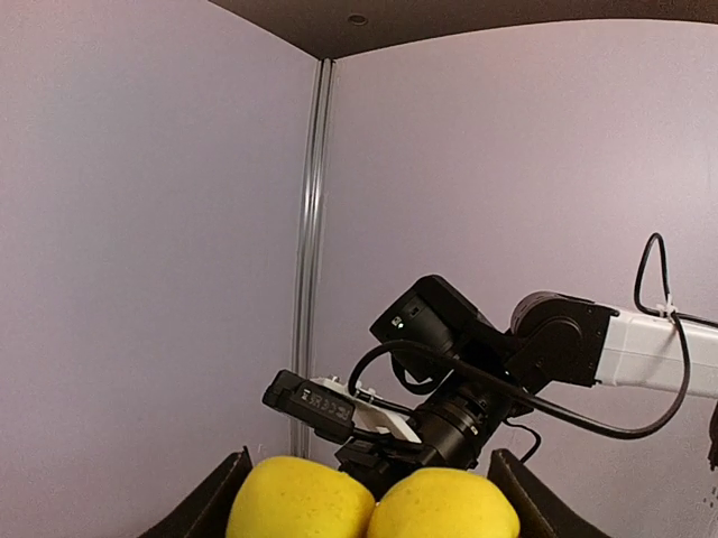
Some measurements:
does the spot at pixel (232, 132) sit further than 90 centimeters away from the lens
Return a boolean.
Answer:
false
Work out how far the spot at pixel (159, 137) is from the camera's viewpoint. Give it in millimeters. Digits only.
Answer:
502
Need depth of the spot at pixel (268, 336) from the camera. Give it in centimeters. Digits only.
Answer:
73.1
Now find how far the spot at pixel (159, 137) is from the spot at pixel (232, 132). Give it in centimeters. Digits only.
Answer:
14.5
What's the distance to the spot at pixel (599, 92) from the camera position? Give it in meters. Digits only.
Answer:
0.478
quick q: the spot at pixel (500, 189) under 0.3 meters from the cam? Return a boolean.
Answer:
false
